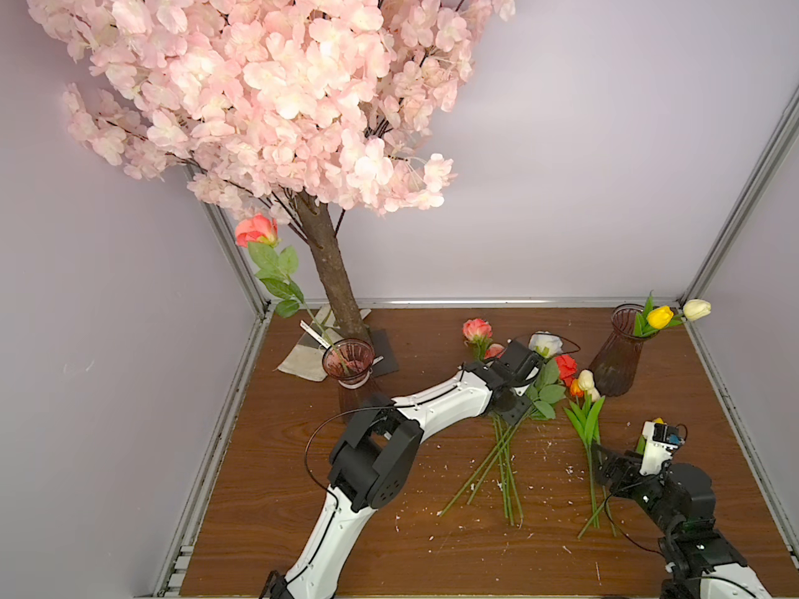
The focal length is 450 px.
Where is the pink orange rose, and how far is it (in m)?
(275, 265), 0.787 m
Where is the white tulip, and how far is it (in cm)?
(695, 309), 82.1 cm
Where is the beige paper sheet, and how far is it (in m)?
(302, 358), 1.120 m
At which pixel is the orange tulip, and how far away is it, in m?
(575, 387), 1.016 m
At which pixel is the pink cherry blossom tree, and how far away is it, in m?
(310, 131), 0.525 m
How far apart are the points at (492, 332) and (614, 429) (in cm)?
36.4
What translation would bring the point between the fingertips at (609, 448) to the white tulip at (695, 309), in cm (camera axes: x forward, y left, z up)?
-3.7, -14.4, 26.2
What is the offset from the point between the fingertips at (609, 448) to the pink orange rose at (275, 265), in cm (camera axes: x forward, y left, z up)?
-7.1, 60.9, 33.6
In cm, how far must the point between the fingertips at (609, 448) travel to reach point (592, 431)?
9.7
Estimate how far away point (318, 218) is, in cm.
78.8
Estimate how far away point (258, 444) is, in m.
0.99
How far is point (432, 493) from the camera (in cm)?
89.8
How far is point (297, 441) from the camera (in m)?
0.99
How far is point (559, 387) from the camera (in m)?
1.02
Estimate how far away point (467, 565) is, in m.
0.82
